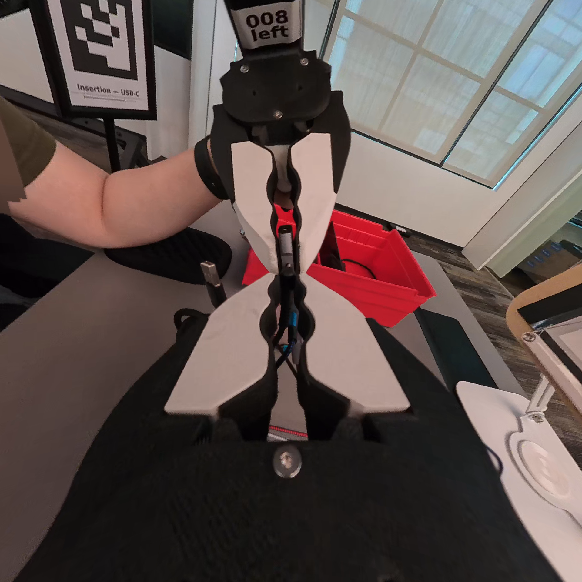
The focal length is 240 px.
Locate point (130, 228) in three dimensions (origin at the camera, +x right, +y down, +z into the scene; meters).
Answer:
(-0.214, -0.083, 0.327)

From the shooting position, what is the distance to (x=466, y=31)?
200.4 cm

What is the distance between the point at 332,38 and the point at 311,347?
9.626 feet

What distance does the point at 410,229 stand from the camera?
306.1cm

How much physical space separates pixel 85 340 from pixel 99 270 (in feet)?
0.389

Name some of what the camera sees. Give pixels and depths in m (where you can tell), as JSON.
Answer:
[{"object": "hub", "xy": [285, 249], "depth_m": 0.149}, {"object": "plug", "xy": [287, 296], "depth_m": 0.141}, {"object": "red bin", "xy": [362, 274]}]

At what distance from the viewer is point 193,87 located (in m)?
1.964

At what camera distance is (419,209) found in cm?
287.9

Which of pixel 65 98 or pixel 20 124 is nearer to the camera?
pixel 20 124

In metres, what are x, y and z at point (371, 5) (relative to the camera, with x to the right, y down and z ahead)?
(0.639, -2.253, 1.930)

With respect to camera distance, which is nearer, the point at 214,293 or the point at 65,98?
the point at 214,293

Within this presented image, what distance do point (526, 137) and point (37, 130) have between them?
369.8 centimetres

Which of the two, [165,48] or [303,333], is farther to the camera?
[165,48]

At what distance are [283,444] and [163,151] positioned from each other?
299.5 centimetres

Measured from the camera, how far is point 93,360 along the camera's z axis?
26.2 centimetres

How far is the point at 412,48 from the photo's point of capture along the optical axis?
6.834 feet

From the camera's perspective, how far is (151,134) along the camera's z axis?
2.171 metres

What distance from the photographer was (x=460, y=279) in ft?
8.351
